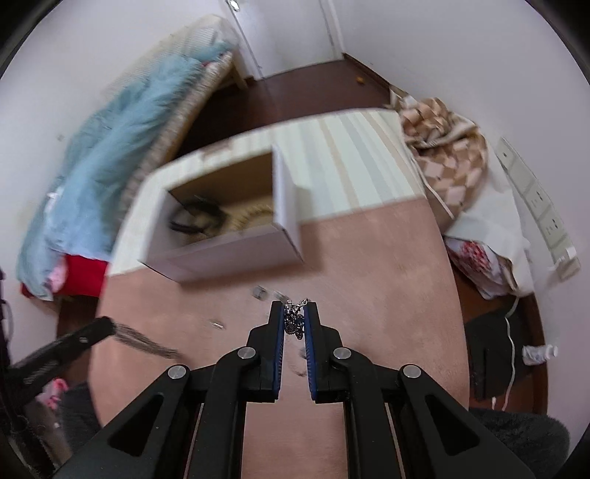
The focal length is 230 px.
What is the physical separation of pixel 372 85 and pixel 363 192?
1.553 m

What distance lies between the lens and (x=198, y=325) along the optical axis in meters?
0.244

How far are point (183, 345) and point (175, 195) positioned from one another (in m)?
0.206

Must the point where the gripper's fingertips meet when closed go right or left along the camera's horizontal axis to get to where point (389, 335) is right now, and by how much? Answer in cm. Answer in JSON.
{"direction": "right", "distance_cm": 8.7}

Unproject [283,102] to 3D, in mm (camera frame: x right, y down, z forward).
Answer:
(-70, -1048, 1371)

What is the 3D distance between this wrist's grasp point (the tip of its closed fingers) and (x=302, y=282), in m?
0.106

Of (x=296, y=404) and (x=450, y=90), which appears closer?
(x=296, y=404)

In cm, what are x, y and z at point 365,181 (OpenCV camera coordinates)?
(9.3, -9.0, 27.5)

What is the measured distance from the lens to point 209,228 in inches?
11.76

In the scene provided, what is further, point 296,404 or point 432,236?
point 432,236

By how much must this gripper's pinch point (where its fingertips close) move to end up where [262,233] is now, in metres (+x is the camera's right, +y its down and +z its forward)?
(-0.028, -0.051, 0.064)

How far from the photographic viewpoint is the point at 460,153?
0.496 meters

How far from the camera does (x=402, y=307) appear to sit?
0.194 metres

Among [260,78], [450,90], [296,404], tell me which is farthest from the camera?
[260,78]

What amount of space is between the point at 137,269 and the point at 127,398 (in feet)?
0.716

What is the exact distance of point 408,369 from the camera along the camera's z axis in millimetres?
60

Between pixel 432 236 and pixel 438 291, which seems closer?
pixel 438 291

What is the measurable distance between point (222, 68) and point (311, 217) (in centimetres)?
163.2

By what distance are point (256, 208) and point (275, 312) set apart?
0.214 metres

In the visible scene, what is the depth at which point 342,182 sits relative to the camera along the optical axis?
284mm

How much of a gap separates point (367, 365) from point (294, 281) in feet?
0.574

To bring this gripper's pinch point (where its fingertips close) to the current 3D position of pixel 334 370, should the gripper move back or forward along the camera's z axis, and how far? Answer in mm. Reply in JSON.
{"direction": "back", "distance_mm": 61}

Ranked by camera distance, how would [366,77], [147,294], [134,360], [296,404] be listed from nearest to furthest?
[296,404], [134,360], [147,294], [366,77]

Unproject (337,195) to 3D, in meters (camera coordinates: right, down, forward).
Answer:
(0.056, -0.069, 0.276)

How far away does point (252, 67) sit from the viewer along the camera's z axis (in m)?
1.709

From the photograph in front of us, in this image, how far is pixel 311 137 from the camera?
35.0 cm

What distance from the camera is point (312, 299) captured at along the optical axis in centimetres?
22.3
